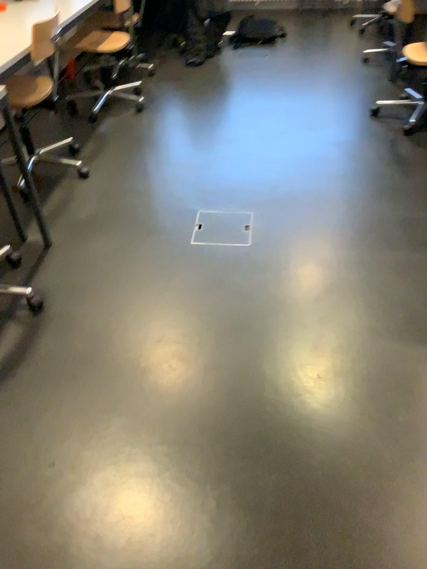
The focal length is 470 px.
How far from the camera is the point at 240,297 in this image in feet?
6.35

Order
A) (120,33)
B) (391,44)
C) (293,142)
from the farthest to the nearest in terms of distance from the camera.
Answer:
(391,44)
(120,33)
(293,142)

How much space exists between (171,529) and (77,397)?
55 centimetres

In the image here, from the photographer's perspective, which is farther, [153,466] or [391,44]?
[391,44]

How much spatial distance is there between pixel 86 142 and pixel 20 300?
1.55m

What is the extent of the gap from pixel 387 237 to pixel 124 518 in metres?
1.63

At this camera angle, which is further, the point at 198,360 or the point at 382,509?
the point at 198,360

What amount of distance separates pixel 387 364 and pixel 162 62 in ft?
12.5

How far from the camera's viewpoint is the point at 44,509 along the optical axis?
1319mm

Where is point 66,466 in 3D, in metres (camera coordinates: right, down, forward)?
(-0.43, 0.56, 1.41)

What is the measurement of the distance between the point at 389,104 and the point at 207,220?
171cm

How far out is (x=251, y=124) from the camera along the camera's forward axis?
3.23 m

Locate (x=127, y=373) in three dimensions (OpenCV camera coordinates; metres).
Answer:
(-0.30, 0.33, 1.67)

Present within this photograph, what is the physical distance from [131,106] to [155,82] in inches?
23.2

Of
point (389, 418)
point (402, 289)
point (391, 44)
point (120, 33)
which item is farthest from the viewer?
point (391, 44)

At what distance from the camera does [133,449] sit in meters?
1.44

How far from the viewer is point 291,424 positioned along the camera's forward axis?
1487mm

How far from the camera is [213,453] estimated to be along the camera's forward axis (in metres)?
1.42

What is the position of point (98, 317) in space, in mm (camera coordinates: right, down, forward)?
(-456, 157, 1879)

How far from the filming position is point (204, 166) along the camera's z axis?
9.19ft

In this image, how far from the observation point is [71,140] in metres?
3.09

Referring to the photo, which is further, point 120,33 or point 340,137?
point 120,33

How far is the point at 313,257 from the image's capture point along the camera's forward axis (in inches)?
83.2
